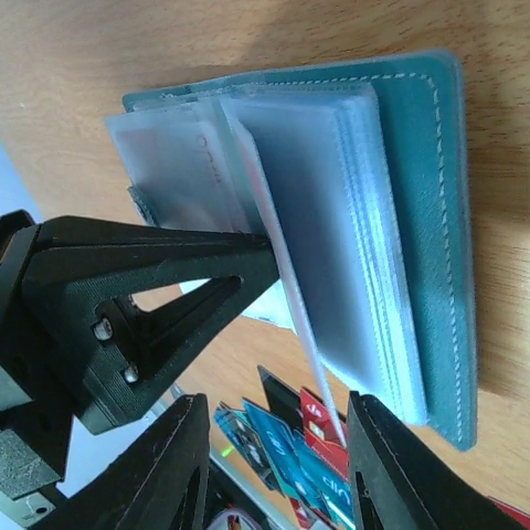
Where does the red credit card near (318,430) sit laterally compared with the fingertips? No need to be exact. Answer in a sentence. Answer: The TCP must translate sideways to align with the red credit card near (318,430), by 2 cm to the right.
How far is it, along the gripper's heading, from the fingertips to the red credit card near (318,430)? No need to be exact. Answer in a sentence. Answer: Measured along the approach axis, the fingertips are short of the red credit card near (318,430) by 10 cm.
